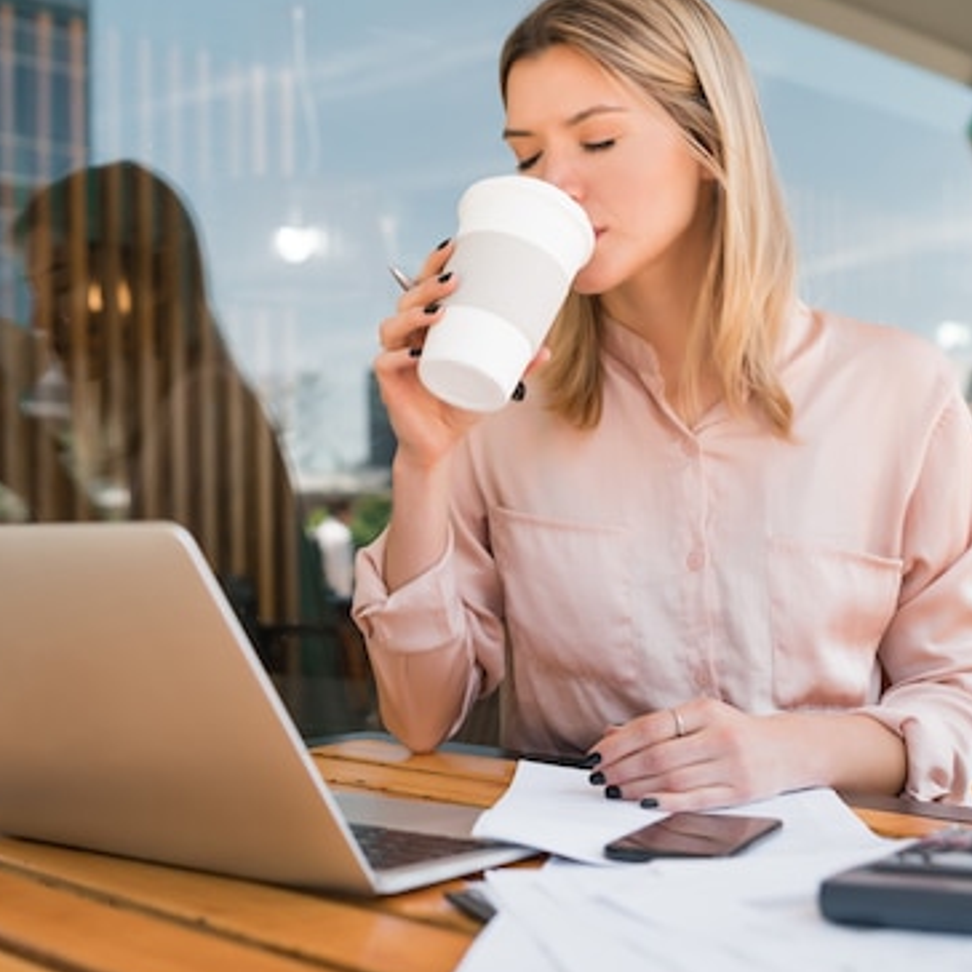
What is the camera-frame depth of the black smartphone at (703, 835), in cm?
74.1
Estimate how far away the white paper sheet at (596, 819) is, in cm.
82.4
